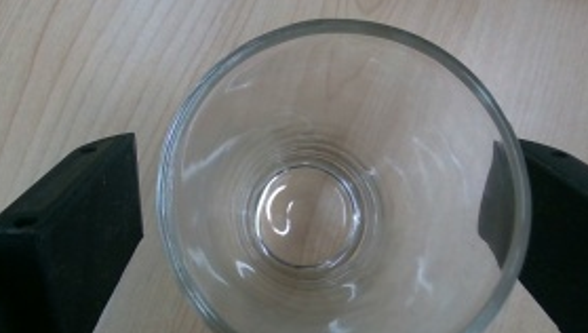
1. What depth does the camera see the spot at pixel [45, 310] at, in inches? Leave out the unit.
2.7
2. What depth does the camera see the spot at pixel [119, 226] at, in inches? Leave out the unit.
3.7
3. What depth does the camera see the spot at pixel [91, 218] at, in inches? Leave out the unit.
3.2
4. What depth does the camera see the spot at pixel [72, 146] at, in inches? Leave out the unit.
7.3
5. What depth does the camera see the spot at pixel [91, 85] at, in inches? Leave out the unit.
7.4
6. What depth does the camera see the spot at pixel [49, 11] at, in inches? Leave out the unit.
7.6
